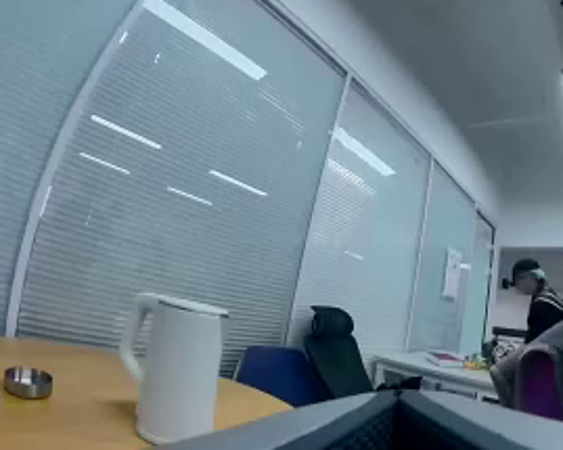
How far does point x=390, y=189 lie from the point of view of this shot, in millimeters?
I'd estimate 2048 mm.
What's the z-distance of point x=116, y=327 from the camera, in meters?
The depth is 1.107 m.
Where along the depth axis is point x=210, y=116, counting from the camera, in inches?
Close to 52.7 in.
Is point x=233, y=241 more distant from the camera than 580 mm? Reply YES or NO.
YES.
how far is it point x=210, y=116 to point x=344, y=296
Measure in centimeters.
Estimated: 113.5 cm.
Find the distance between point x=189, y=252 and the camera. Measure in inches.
50.4 in or so.
